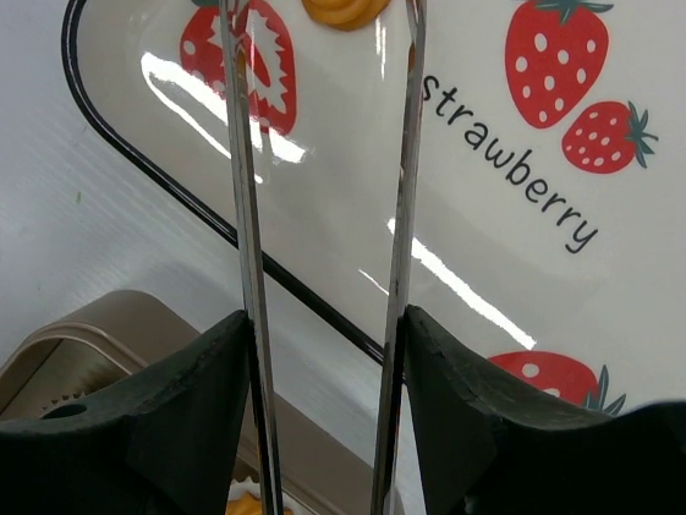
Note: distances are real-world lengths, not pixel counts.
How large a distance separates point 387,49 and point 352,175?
5.4 centimetres

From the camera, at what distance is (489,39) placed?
204 mm

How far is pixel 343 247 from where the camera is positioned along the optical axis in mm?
214

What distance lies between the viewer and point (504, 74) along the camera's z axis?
206mm

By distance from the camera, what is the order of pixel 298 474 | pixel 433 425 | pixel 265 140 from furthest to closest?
pixel 265 140
pixel 298 474
pixel 433 425

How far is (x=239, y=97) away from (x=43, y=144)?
84 millimetres

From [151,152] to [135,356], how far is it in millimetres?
86

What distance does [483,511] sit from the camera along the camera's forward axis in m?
0.064

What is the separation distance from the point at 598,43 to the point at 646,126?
0.043 meters

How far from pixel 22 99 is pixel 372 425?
20.8 centimetres

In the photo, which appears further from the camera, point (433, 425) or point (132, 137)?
point (132, 137)

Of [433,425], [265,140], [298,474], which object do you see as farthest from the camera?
[265,140]

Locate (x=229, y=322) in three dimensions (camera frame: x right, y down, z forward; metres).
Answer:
(-0.030, 0.017, 0.127)

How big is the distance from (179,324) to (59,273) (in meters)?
0.057

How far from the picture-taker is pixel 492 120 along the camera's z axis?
20.9cm

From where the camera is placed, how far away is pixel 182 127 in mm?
200

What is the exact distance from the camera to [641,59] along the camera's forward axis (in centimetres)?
20.9

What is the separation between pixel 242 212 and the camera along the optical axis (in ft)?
0.680

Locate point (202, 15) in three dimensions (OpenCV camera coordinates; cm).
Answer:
(-5.7, -9.8, 19.4)

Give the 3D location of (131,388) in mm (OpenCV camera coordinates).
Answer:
(-38, 23, 86)

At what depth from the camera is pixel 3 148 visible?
19.9 centimetres

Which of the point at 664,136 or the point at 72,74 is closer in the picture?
the point at 72,74

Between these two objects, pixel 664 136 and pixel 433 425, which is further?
pixel 664 136
